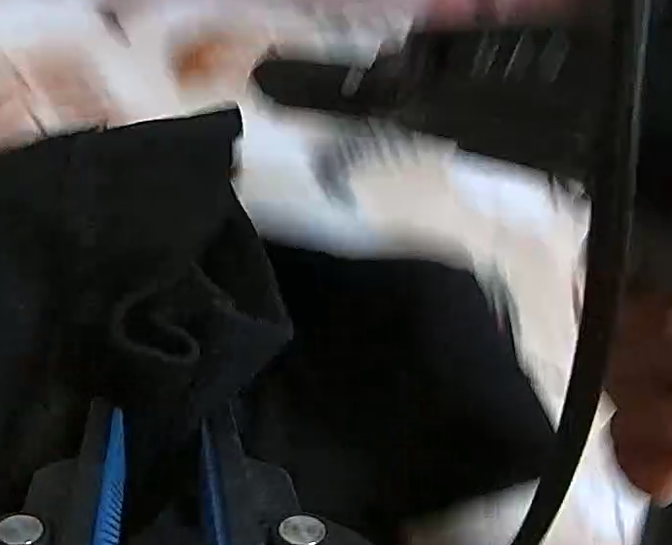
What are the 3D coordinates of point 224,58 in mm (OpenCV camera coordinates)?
(-78, -160, 423)

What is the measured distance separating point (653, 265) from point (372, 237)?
21.1cm

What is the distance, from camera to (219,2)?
51.8cm

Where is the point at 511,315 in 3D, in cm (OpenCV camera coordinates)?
(10.4, 2.5, 33.9)

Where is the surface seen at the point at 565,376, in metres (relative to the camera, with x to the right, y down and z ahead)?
(0.134, 0.057, 0.321)

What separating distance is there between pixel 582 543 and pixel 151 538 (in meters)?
0.200

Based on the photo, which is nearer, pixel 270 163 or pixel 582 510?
pixel 582 510

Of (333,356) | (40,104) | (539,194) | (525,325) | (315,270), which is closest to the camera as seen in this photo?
(333,356)

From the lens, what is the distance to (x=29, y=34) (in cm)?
35.0

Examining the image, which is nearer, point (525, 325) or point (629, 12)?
point (629, 12)

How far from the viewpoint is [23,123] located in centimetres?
28.3

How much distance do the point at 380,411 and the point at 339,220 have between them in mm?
128

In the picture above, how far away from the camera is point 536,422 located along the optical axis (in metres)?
0.259

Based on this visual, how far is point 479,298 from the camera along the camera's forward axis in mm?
296

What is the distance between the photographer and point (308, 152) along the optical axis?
1.217 ft

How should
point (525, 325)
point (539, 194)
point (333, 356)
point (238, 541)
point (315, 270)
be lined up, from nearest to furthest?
point (238, 541) → point (333, 356) → point (315, 270) → point (525, 325) → point (539, 194)

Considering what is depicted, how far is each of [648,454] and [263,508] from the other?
9.9cm

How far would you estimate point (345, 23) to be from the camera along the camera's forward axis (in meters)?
0.597

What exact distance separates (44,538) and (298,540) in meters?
0.037

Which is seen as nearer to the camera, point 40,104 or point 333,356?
point 333,356

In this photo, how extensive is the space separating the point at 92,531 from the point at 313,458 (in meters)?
0.136

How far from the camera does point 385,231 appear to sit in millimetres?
342

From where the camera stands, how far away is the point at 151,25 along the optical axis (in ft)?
1.393
